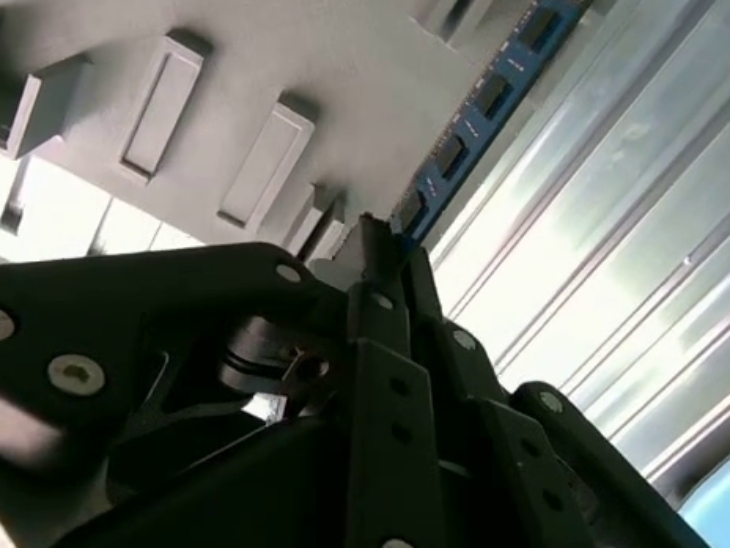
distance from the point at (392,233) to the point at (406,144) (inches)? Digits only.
3.9
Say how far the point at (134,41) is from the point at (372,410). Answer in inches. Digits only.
8.0
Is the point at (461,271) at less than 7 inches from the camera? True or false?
false
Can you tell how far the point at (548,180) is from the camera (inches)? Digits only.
10.7
